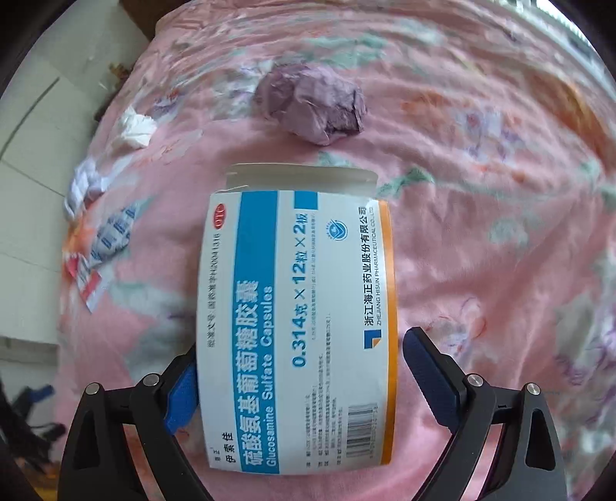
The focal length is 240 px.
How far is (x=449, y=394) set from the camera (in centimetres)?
6.3

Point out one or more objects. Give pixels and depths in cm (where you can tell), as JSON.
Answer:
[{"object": "crumpled purple paper ball", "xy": [314, 102], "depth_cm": 10.1}, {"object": "pink floral quilt", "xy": [481, 269], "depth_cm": 11.3}, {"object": "torn blue-red wrapper", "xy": [103, 251]}]

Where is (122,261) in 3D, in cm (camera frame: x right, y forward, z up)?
(-11.4, 11.0, 0.2)

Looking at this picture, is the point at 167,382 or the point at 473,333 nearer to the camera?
the point at 167,382

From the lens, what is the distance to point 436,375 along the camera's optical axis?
0.074 metres

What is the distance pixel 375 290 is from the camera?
0.292ft

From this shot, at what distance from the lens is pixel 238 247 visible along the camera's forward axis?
8.7 centimetres

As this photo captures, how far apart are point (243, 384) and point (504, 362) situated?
14.4cm

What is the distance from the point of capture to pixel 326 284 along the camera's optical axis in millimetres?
87

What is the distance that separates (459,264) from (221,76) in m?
0.309

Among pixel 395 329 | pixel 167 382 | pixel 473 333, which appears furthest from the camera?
pixel 473 333

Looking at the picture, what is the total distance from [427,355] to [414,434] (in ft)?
0.181

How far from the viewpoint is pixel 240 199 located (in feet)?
0.299

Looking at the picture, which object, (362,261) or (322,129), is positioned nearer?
(362,261)

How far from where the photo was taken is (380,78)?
15.3 centimetres

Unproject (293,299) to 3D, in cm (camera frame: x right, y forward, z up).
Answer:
(-0.6, 8.4, -1.2)

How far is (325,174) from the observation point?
106mm

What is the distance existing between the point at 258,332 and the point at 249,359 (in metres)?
0.011
